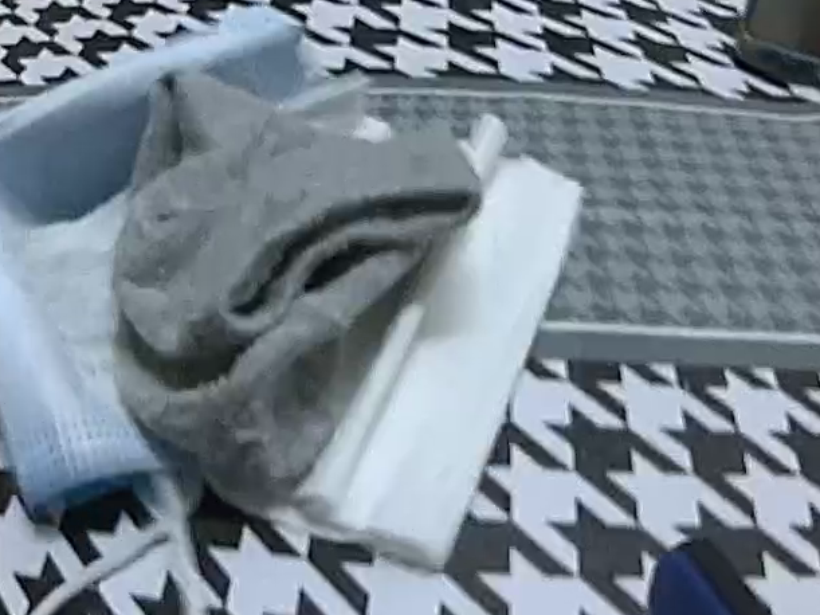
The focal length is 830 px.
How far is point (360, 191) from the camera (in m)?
0.153
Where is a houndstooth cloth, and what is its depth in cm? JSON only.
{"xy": [623, 489], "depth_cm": 14.6}
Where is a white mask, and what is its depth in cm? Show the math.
Pixel: (467, 360)
Endpoints: (392, 326), (511, 399)
Size in the image = √((511 − 392)² + (399 − 326)²) = 140 px
Actual size ≈ 2.9 cm
Distance = focal length × actual size ÷ size in the image = 830 × 2.9 ÷ 140 = 17.2 cm
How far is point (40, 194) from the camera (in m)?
0.182
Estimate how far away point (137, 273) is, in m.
0.159
